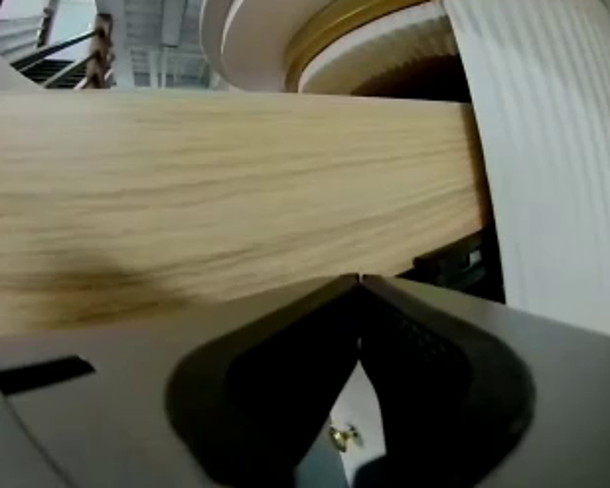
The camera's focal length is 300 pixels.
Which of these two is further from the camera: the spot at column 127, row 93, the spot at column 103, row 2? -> The farther one is the spot at column 103, row 2.
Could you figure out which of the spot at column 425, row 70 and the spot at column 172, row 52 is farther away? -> The spot at column 172, row 52 is deeper.
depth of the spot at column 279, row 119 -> About 10.7 cm.
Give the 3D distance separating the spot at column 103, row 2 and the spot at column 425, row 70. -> Somewhere around 328.6 cm.
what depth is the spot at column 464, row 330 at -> Roughly 6.9 cm from the viewpoint.
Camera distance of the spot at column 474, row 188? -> The spot at column 474, row 188 sits about 15.0 cm away.
